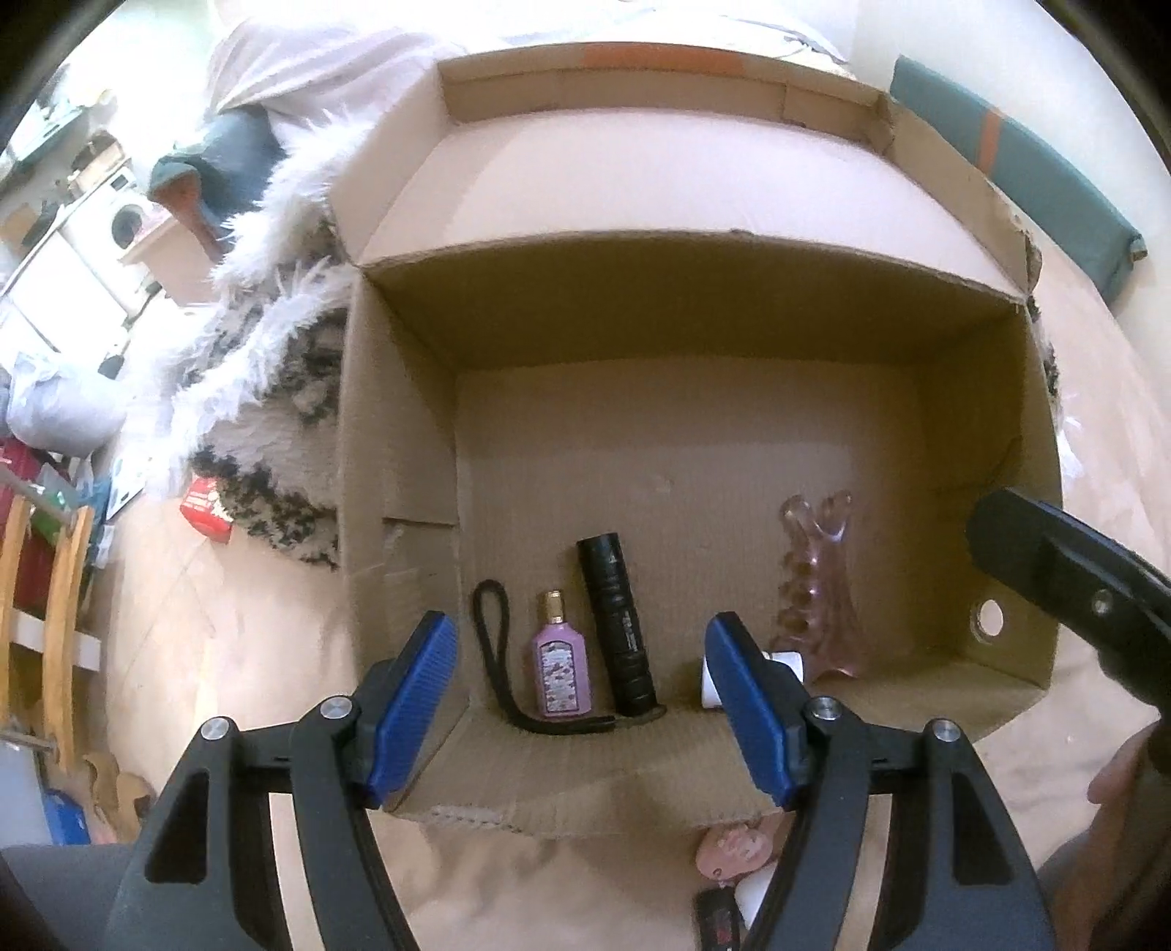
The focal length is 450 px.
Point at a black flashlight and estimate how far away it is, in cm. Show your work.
Pixel: (619, 630)
Endpoints: (595, 634), (638, 622)
Apparent span = sqrt((638 - 595)^2 + (634 - 622)^2) = 45 px
Actual span ≈ 2.0 cm
Distance from the camera = focal length * actual span / apparent span = 450 * 2.0 / 45 = 20.0 cm
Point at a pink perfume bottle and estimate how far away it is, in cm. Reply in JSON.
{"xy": [562, 663], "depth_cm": 19.5}
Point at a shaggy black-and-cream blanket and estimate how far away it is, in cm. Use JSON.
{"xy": [271, 410], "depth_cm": 18.6}
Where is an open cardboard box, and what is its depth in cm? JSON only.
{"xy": [396, 469], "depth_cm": 15.0}
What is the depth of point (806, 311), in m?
0.159
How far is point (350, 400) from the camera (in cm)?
12.0
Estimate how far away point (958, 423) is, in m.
0.178
